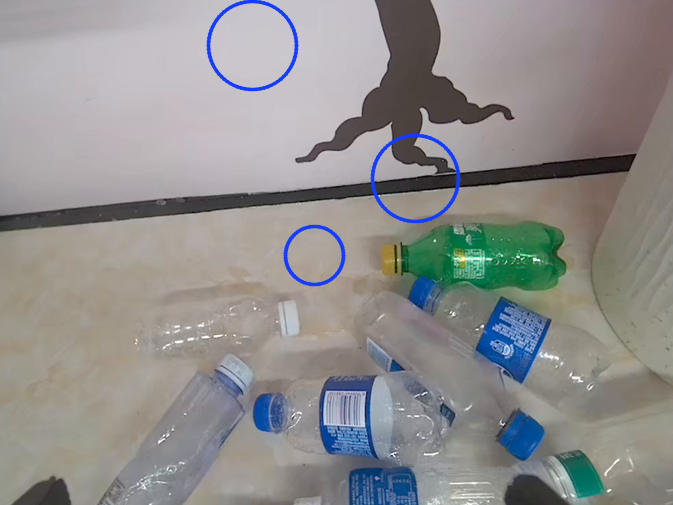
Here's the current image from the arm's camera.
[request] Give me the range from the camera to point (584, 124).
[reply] Maybe 0.573 m.
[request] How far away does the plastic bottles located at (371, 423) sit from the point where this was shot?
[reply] It's 0.347 m away.
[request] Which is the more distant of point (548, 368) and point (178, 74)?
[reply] That would be point (178, 74).
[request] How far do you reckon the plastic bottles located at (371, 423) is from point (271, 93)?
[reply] Around 0.339 m, point to point.
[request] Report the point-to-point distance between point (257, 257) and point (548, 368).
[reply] It comes to 0.299 m.
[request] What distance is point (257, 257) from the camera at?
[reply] I'd estimate 0.521 m.
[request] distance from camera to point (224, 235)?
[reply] Maybe 0.543 m.
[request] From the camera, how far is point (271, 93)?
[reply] About 0.506 m.
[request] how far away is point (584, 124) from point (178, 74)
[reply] That's roughly 0.466 m.
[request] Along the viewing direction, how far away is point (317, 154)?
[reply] Approximately 0.572 m.
